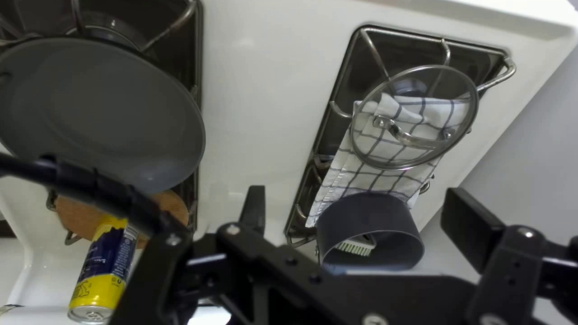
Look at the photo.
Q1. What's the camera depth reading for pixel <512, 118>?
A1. Approximately 0.498 meters.

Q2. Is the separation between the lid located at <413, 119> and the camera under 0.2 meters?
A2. Nope.

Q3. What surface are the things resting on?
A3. A white gas stovetop

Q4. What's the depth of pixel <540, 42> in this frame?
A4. Approximately 0.417 meters.

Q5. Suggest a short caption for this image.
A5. Robot gripper above a cluttered stovetop

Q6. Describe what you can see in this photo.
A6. A robot gripper's dark fingers reach over a white stovetop with metal grates. On the left are a grey pan and a yellow and blue can lying by a brown round item. On the right a clear pot lid rests on a white checked cloth, next to a dark grey round container with a brush inside.

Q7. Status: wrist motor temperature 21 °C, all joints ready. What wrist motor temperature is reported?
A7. 21 °C

